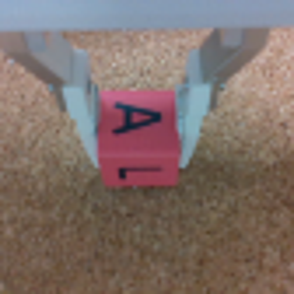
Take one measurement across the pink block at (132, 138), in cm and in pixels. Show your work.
Actual size: about 3.3 cm
Edges: (99, 138), (176, 138)
Size in the image = 176 - 99 = 77 px
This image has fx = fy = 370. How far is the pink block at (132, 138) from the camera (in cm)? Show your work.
Distance from the camera = focal length * actual size / size in the image = 370 * 3.3 / 77 = 15.9 cm
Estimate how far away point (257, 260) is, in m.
0.158
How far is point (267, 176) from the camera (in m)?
0.176
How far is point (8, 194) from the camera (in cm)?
18.5
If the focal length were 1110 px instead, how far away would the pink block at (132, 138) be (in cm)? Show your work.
Distance from the camera = focal length * actual size / size in the image = 1110 * 3.3 / 77 = 47.6 cm
